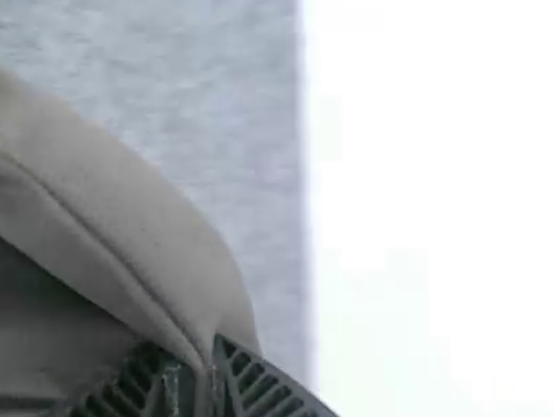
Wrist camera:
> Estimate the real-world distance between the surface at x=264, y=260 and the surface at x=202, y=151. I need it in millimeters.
93
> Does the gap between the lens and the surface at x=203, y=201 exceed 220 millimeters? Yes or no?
Yes
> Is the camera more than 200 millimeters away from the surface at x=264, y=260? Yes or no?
Yes
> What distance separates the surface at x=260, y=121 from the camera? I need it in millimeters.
440
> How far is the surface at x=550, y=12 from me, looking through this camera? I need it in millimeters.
400
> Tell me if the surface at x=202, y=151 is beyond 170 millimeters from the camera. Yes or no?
Yes
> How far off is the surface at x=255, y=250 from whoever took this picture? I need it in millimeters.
428
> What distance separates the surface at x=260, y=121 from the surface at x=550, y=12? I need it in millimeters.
191
